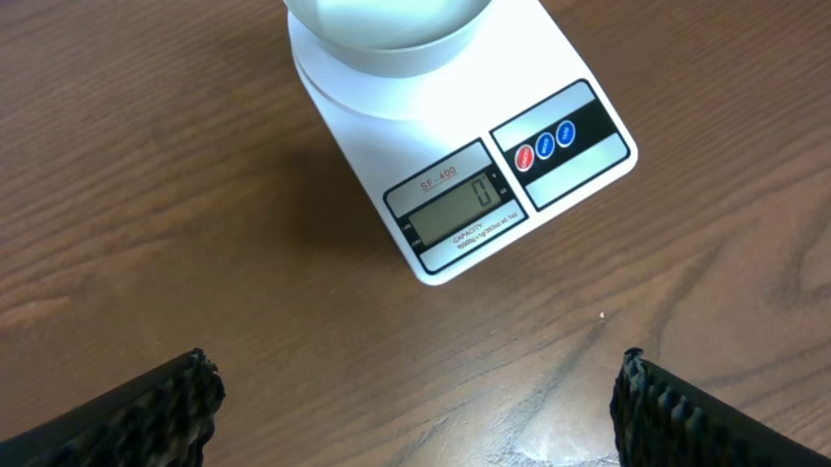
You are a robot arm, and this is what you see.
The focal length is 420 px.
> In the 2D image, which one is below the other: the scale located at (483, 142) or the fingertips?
the fingertips
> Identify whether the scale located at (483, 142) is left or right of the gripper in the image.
right
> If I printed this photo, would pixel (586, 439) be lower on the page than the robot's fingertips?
yes
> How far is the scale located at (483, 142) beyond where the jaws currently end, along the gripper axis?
6.9 in
